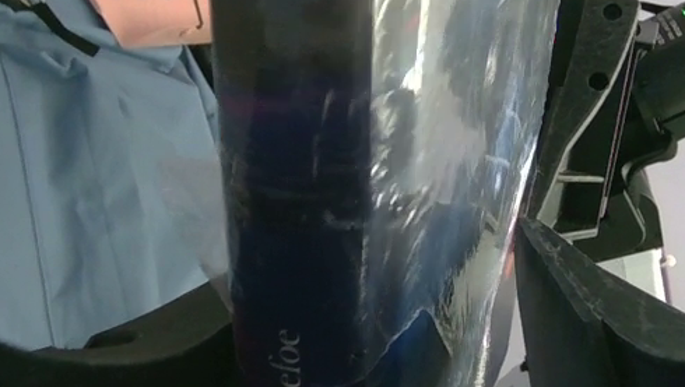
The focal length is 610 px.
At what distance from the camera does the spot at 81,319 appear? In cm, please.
41.6 cm.
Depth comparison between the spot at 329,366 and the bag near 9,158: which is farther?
The bag near 9,158.
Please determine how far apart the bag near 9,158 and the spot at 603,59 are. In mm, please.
352 mm.
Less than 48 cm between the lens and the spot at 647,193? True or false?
True.
